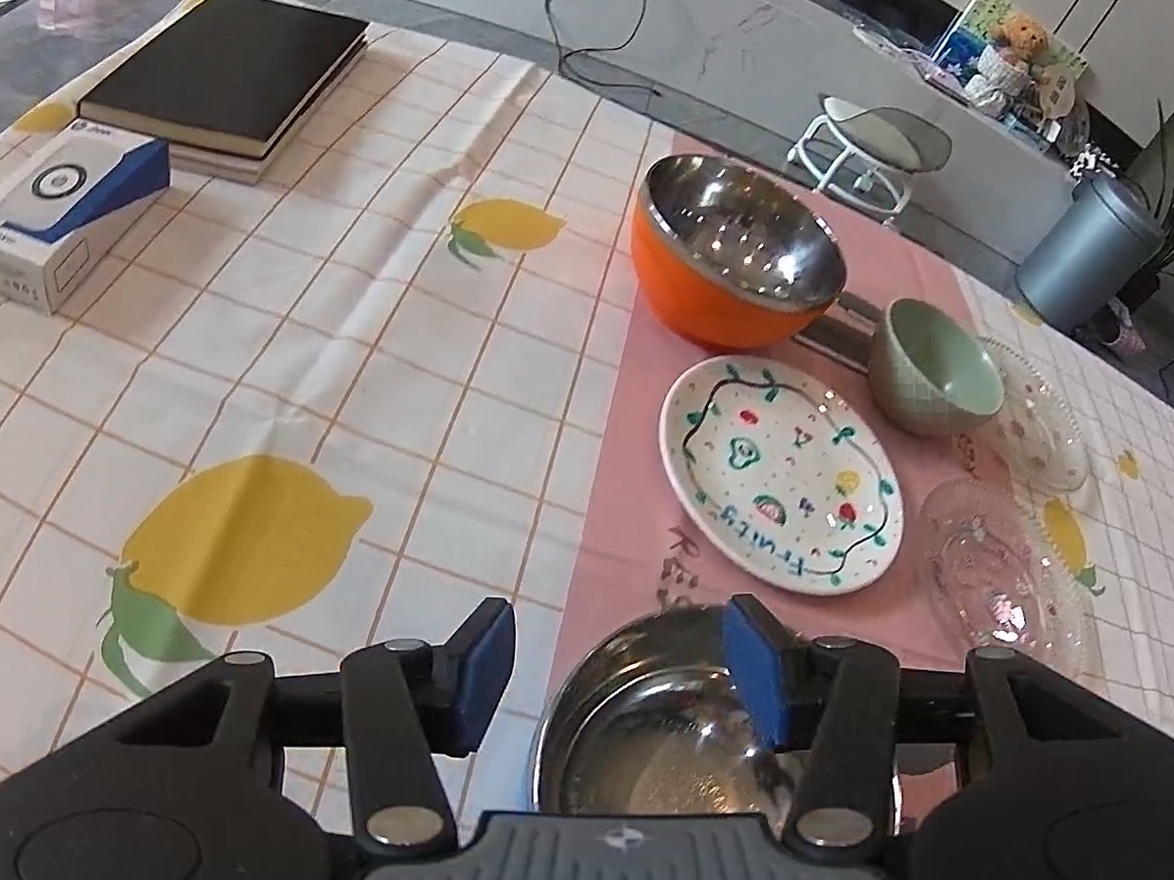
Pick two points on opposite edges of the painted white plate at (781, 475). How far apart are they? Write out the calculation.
Physical size ≈ 14.5 cm
Edge pixels: (679, 377), (884, 572)
Size in the image = √((884 − 679)² + (572 − 377)²) = 283 px
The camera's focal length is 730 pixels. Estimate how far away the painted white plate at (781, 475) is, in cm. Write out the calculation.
Depth = focal length × physical size ÷ size in the image = 730 × 14.5 ÷ 283 = 37.4 cm
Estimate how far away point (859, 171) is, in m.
1.402
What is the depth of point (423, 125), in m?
0.455
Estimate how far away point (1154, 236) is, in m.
1.375
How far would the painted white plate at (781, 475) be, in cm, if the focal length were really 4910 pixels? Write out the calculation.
Depth = focal length × physical size ÷ size in the image = 4910 × 14.5 ÷ 283 = 251.6 cm
